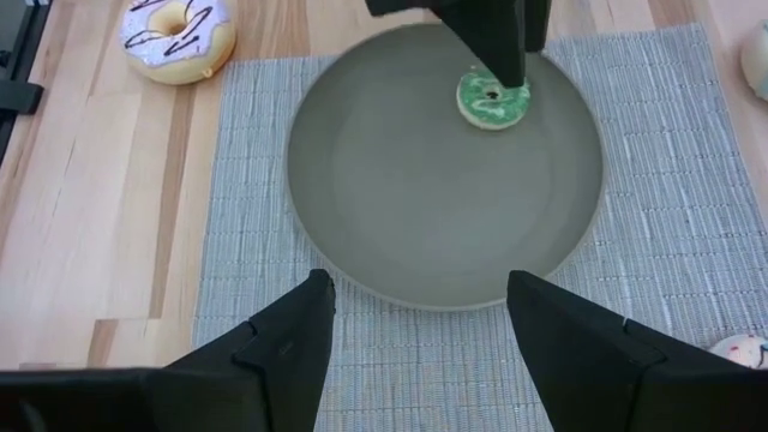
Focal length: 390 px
Side of the gripper the round grey plate seen at (441, 203) is on (as seen in the image): right
In the image, the sideways direction toward the small white donut seen at (750, 59) for the gripper is right.
In image terms, the vertical direction the small white donut seen at (750, 59) must move to reach the round grey plate seen at (441, 203) is down.
To line up with the gripper, the green-iced donut seen at (492, 103) should be shifted sideways, as seen in the image, to the left.
the on-screen vertical direction for getting the round grey plate seen at (441, 203) to the green-iced donut seen at (492, 103) is up
